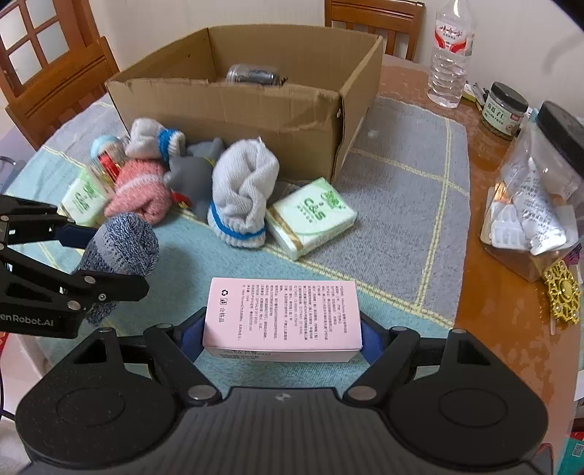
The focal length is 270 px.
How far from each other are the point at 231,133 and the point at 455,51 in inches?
14.03

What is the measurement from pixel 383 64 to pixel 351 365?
563mm

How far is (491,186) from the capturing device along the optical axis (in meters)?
0.252

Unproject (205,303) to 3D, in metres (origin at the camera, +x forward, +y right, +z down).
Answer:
(0.200, -0.059, 0.040)

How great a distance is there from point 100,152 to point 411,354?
364 mm

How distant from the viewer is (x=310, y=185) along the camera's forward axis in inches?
8.80

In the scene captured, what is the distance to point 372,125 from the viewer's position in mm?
305

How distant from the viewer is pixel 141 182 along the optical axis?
0.227m

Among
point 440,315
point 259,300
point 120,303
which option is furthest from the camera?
point 120,303

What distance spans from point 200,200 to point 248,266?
0.235 feet

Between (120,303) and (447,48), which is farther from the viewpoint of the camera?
(447,48)

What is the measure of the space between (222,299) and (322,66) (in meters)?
0.362

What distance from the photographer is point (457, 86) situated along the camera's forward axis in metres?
0.307

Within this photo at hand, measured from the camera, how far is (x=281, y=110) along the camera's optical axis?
0.183 m

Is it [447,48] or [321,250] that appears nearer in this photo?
[321,250]

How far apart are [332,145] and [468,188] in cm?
17.6

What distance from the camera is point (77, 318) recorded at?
9.7cm

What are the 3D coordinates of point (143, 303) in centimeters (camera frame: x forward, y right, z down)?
(20.2, -11.6, 4.3)

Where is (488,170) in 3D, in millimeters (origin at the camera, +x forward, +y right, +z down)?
(267, 268, -105)

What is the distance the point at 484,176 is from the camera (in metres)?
0.261

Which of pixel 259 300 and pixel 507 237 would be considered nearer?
pixel 259 300

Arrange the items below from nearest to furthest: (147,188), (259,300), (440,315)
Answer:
1. (259,300)
2. (440,315)
3. (147,188)

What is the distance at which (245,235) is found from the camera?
0.208 m
